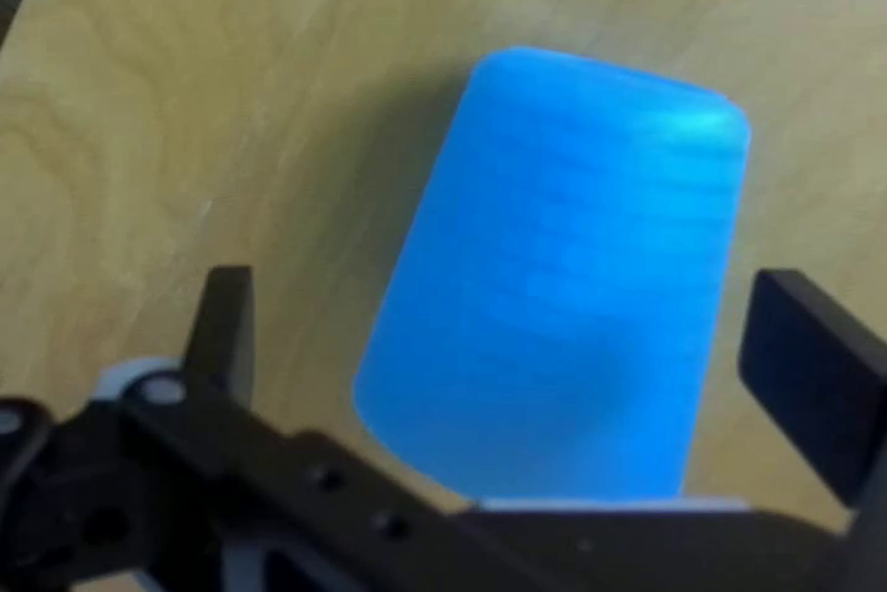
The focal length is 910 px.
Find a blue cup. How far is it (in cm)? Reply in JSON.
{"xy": [531, 374], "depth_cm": 17.1}
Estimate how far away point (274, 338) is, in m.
0.26
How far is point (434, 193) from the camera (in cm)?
19.3
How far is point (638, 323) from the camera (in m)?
0.17
